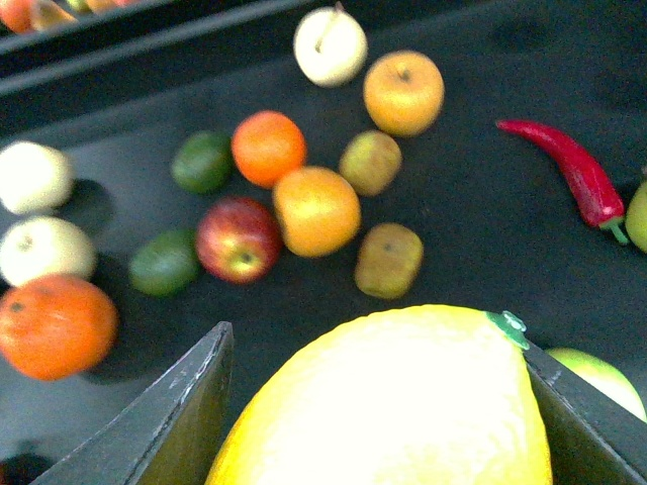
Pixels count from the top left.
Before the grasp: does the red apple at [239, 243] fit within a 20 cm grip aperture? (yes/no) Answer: yes
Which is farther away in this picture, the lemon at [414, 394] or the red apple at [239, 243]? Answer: red apple
